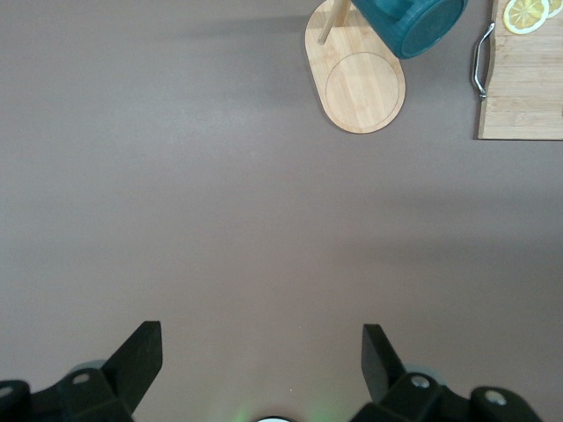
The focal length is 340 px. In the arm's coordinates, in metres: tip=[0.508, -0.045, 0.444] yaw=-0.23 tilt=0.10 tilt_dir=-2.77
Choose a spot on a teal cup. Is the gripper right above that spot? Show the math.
Teal cup: pixel (409, 25)
Spot straight below the gripper: (298, 213)
Offset right in the image ≈ 0.113 m
Offset up in the image ≈ 0.208 m
Image right, in the arm's axes = (cos(yaw), sin(yaw)) = (cos(-0.23), sin(-0.23)) = (0.974, -0.228)
Image up, in the arm's axes = (-sin(yaw), cos(yaw)) = (0.228, 0.974)
Move = offset right × image right + offset up × image up = 0.113 × (0.974, -0.228) + 0.208 × (0.228, 0.974) = (0.157, 0.177) m
New position = tip + move = (0.508, -0.045) + (0.157, 0.177) = (0.665, 0.132) m
Length of the move = √(0.157² + 0.177²) = 0.237 m
Lined up (within 0.02 m)? 0.237 ≥ 0.02, so no
